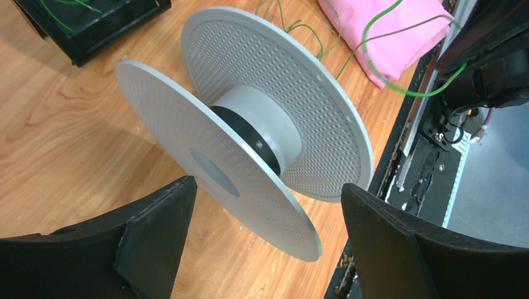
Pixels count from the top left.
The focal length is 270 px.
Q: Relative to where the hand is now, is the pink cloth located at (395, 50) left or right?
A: right
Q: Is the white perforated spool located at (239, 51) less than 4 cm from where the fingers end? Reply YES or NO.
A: NO
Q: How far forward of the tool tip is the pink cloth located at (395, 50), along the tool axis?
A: 32.4 cm
